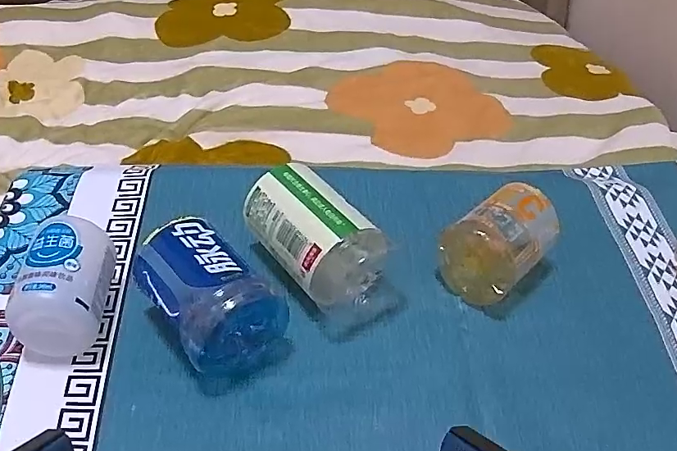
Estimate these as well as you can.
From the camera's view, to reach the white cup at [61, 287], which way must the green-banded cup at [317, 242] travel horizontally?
left
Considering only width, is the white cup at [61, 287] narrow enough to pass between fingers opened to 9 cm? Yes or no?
yes
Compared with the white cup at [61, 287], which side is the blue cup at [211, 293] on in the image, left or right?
right
